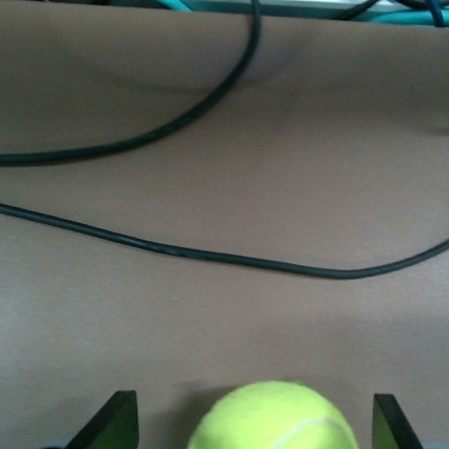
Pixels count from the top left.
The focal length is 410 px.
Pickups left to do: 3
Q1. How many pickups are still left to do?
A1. 3 pickups

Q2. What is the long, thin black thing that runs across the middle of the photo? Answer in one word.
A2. Cable

Q3. If I'm the end effector, what's the offset to the tennis ball seen at [274, 447] from my fingertips, in cm? Roughly is fine. Answer in JSON. Count right and up and forward as positive.
A3. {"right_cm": 1, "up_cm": 0, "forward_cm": -2}

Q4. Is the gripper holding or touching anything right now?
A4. It doesn't appear to be holding anything, as there are gaps between the dark fingers and the ball.

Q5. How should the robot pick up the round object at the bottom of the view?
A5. Grip both sides, squeeze gently

